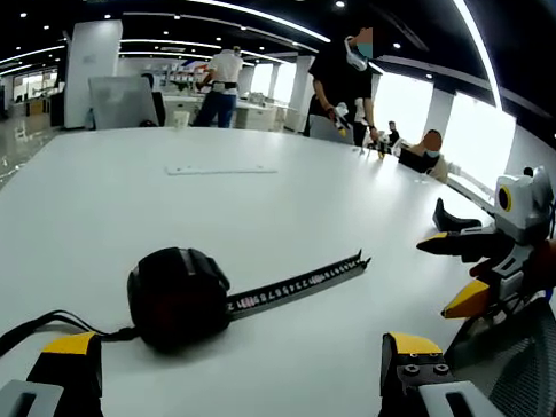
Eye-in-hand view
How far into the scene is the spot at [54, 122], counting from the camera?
Roughly 335.3 centimetres from the viewpoint.
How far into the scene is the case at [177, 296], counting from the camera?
Roughly 15.6 centimetres from the viewpoint.
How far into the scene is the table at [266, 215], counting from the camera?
Roughly 45.2 centimetres from the viewpoint.
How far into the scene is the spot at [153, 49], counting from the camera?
Roughly 492.0 centimetres from the viewpoint.
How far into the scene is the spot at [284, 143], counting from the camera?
Roughly 111.8 centimetres from the viewpoint.
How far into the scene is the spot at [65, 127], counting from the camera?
Roughly 349.4 centimetres from the viewpoint.
